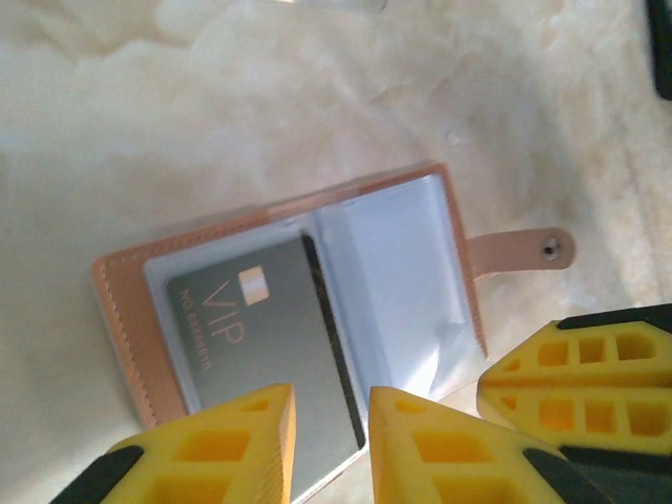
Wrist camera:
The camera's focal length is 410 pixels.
The range from the camera to the card holder at (117, 315) is 4.7 in.
Of the pair the spot at pixel (643, 92) and the spot at pixel (270, 212), the one farther out is the spot at pixel (643, 92).
The Euclidean distance from the spot at pixel (404, 457) to the card holder at (117, 315) measures 3.7 in.
